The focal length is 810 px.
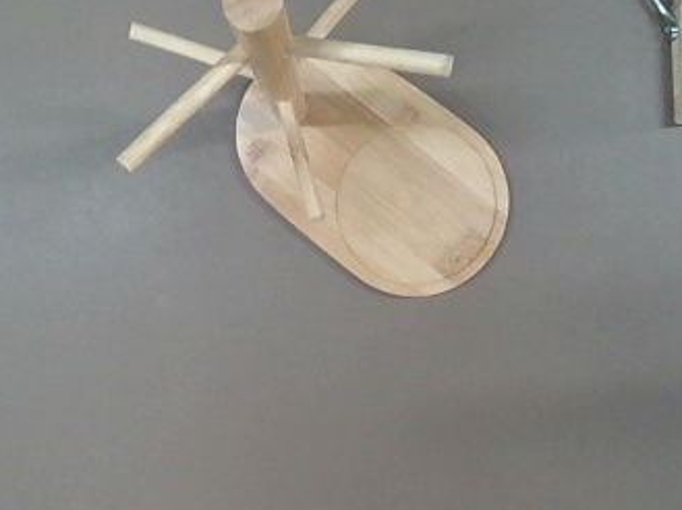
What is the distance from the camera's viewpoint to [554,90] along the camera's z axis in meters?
0.617

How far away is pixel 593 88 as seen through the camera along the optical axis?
0.617m

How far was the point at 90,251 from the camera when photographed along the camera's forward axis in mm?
614

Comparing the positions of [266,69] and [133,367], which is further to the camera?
[133,367]

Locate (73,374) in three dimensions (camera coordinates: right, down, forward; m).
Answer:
(-0.210, 0.093, 0.615)

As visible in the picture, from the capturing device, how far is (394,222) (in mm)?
607

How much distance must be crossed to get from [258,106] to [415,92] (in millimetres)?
116

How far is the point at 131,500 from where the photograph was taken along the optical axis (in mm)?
618

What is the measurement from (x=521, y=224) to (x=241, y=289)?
0.714 feet

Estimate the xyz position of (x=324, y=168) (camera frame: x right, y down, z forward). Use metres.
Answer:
(-0.013, -0.063, 0.605)

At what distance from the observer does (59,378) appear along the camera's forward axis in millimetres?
615

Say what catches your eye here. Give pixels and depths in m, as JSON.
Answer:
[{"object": "wooden peg rack", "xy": [359, 156], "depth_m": 0.606}]

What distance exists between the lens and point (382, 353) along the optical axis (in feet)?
2.030

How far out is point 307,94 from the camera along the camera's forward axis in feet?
1.978

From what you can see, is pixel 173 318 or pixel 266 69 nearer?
pixel 266 69

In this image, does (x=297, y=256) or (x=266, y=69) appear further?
(x=297, y=256)

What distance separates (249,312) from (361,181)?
0.130 meters

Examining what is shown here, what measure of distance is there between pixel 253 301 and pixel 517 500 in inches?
10.17
